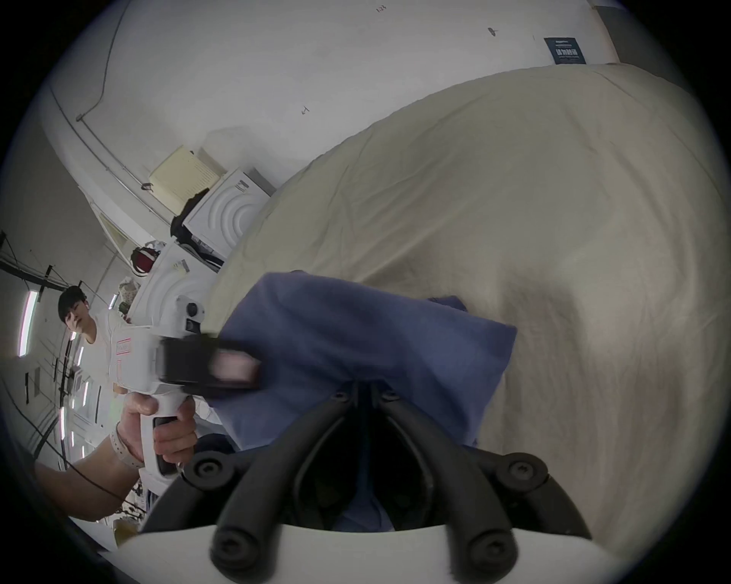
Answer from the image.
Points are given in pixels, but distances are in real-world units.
- need distance point (319, 151) to point (181, 350)
Tell me briefly.
- As the crow flies, point (319, 151) to point (181, 350) is 50.3 inches.
- Estimate how far from the lens point (230, 147) is. Use a full sentence.
- The distance between the camera and point (230, 147) comes out to 43.2 inches.
- What depth would a depth sensor at the camera report for point (265, 349)? Tell me briefly.
- The distance between the lens and point (265, 349) is 5.1 inches.
- Is the camera more than 3 inches away from point (500, 199)? Write 1 for yes and 0 for no.
- 1
- What's the z-distance of point (197, 349) from the camera? Tell me briefly.
- The depth of point (197, 349) is 4.8 inches.
- Depth reading at point (181, 350)? Use a full sentence.
- From the viewpoint of this photo, point (181, 350) is 4.7 inches away.
- If I'm looking through this camera, how far away is point (316, 139)? Use a full sentence.
- The distance between the camera and point (316, 139) comes out to 39.1 inches.
